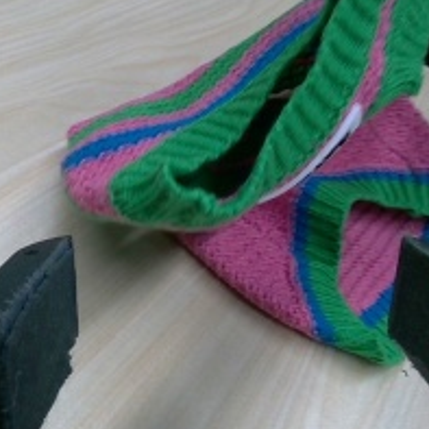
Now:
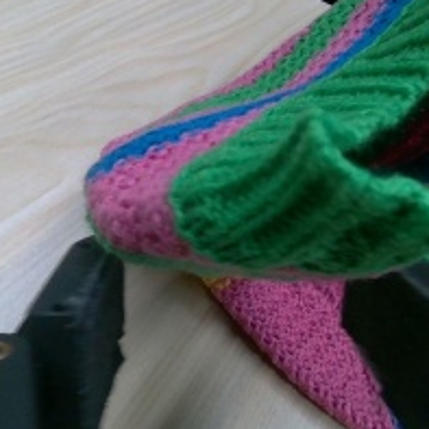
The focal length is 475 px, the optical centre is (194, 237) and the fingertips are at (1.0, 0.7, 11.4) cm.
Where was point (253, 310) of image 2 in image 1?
[199, 234]
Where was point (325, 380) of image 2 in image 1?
[257, 281]
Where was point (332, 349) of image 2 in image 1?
[261, 261]
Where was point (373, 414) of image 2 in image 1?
[293, 303]
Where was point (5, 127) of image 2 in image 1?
[31, 92]
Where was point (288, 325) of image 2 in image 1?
[227, 245]
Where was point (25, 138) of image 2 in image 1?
[46, 101]
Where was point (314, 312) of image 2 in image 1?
[246, 237]
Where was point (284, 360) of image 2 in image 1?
[225, 267]
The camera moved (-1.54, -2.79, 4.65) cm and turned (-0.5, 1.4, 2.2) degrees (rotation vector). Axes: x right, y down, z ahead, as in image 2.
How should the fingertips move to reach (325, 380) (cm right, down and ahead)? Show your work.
Same point in image 1: (257, 281)
Lens distortion: small
Corrected for the turn = (257, 281) rotated by (0.5, -1.4, -2.2) degrees = (247, 274)
Shift in y = 274 - 380 = -106 px
Pixels from centre = 274 - 237 = 37 px
Depth = (focal length · move down - pixels from centre · move ahead) / shift = (475 · (-2.79) - 37 · 4.65) / (-106) = (-1325.25 - 172.05) / (-106) = -1497.3 / (-106) = 14.1 cm
Right of the camera = (x - centre x) · depth / focal length = (325 - 194) · 14.1 / 475 = 3.9 cm
Down from the camera = (y - centre y) · depth / focal length = (380 - 237) · 14.1 / 475 = 4.2 cm
Offset = (right, down, depth) - fingertips = (3.9, 4.2, 14.1) - (1.0, 0.7, 11.4) = (2.9, 3.5, 2.7) cm
Between the fingers? no
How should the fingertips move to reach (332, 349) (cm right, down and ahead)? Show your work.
Same point in image 1: (261, 261)
Lens distortion: small
Corrected for the turn = (261, 261) rotated by (0.5, -1.4, -2.2) degrees = (250, 254)
Shift in y = 254 - 349 = -95 px
Pixels from centre = 254 - 237 = 17 px
Depth = (focal length · move down - pixels from centre · move ahead) / shift = (475 · (-2.79) - 17 · 4.65) / (-95) = (-1325.25 - 79.05) / (-95) = -1404.3 / (-95) = 14.8 cm
Right of the camera = (x - centre x) · depth / focal length = (332 - 194) · 14.8 / 475 = 4.3 cm
Down from the camera = (y - centre y) · depth / focal length = (349 - 237) · 14.8 / 475 = 3.5 cm
Offset = (right, down, depth) - fingertips = (4.3, 3.5, 14.8) - (1.0, 0.7, 11.4) = (3.3, 2.8, 3.4) cm
Between the fingers? no
